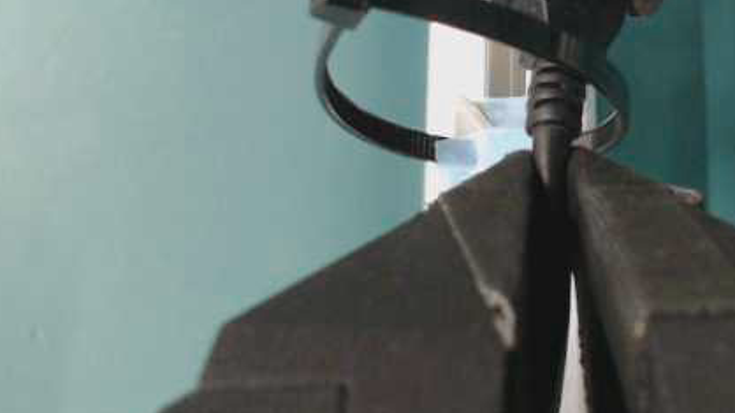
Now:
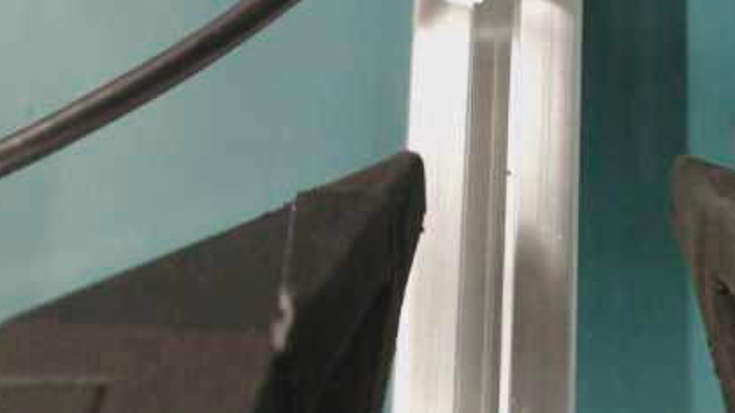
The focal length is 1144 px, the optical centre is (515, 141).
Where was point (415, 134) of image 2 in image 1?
hidden
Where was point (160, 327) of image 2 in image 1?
on the gripper
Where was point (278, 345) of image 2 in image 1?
on the gripper
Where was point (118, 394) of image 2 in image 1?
on the gripper
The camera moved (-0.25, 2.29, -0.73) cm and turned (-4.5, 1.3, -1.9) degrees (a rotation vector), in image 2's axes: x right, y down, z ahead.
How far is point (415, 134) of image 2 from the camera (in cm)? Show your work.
In image 1: hidden, so can't triangulate
Depth by eye ≈ 20.4 cm
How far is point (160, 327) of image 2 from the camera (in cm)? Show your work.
In image 1: it moves with the camera, so can't triangulate
Depth by eye ≈ 9.4 cm
